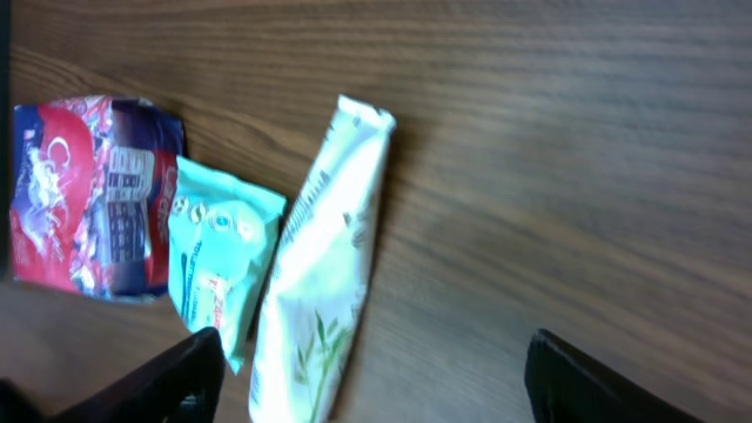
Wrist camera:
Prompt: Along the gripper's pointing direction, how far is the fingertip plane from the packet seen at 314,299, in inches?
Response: About 3.6 inches

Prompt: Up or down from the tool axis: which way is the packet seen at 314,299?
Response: Down

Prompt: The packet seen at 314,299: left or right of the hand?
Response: Left

